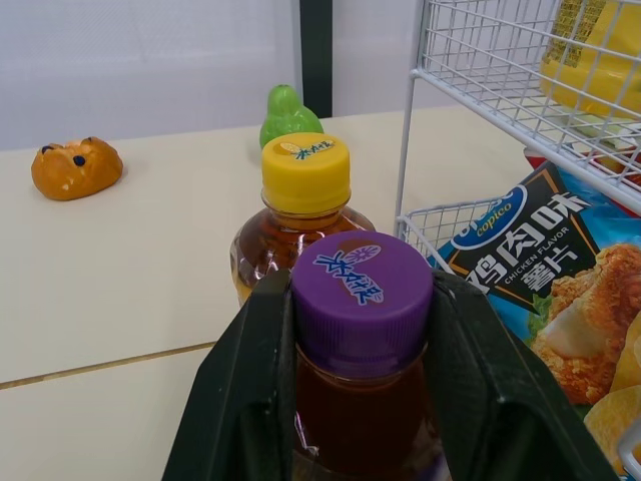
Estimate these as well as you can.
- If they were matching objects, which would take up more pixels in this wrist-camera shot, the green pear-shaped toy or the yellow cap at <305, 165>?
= the yellow cap
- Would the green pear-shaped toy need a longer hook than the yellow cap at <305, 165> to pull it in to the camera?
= yes
